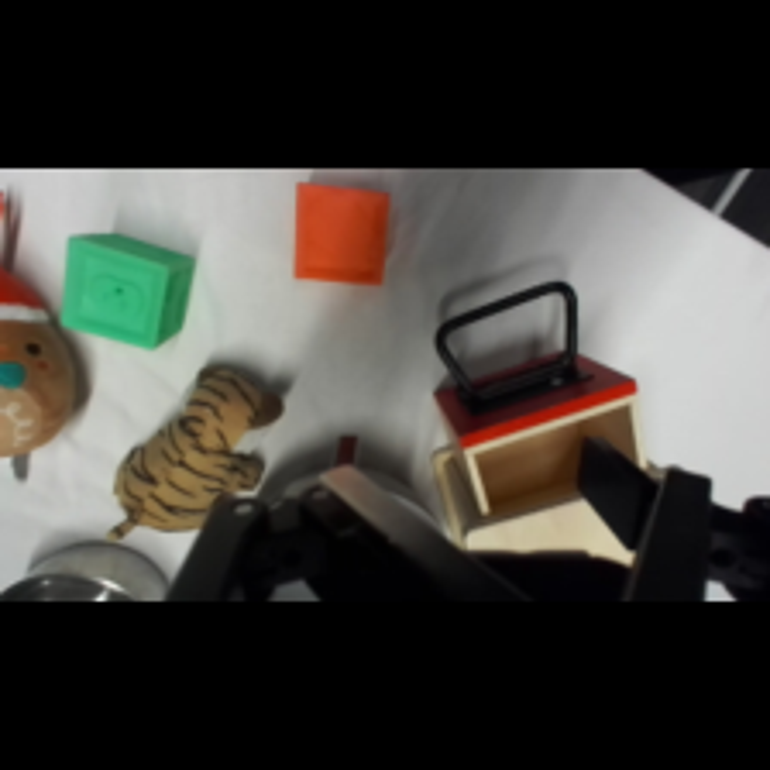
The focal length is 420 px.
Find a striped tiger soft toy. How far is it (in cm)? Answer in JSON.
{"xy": [190, 445], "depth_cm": 28.3}
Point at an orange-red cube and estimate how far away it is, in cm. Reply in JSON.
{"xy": [342, 232], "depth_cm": 25.4}
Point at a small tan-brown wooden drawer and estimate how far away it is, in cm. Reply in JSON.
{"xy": [534, 455], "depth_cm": 35.6}
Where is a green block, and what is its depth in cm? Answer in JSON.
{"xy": [125, 287], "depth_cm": 25.4}
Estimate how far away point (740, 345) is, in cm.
36.7
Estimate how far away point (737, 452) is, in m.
0.41
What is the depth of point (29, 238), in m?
0.28
